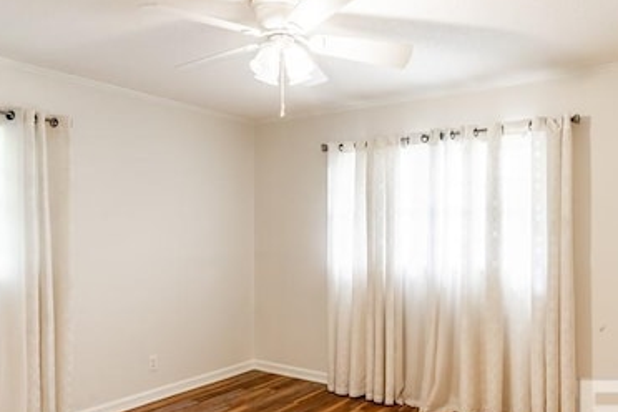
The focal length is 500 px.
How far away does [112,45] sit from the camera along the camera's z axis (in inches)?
123

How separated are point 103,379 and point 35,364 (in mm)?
622

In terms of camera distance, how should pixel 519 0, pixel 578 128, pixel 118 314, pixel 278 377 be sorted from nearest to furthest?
1. pixel 519 0
2. pixel 578 128
3. pixel 118 314
4. pixel 278 377

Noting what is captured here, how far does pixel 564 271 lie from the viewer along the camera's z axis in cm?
315

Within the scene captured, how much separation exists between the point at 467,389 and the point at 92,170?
3.21 m

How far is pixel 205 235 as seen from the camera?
4.66 meters

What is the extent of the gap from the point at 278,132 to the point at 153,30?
2202 millimetres

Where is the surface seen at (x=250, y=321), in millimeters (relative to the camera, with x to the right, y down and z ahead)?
(-570, 1163, 5045)

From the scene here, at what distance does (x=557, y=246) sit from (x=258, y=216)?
9.45 ft

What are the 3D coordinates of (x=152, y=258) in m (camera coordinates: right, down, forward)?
(-1.26, 0.44, 4.23)

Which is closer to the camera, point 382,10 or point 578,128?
point 382,10

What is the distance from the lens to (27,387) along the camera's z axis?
333 centimetres

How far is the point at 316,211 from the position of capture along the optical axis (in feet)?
15.4

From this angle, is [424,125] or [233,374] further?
[233,374]

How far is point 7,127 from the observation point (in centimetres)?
340

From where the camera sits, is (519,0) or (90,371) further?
(90,371)

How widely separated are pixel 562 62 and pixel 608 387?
2142 mm

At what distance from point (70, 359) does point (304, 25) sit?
9.16ft

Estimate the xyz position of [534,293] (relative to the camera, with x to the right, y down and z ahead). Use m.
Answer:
(1.56, 0.60, 3.29)

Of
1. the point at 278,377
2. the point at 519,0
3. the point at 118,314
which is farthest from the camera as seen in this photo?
the point at 278,377

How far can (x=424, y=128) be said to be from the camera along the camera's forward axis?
158 inches

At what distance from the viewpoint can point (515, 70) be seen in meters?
3.28

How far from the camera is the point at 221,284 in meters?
4.80
